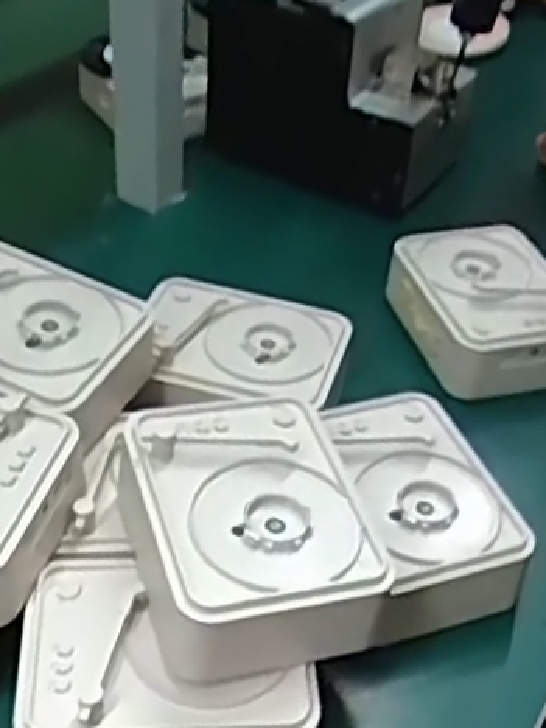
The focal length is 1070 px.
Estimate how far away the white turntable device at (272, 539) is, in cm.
48.3
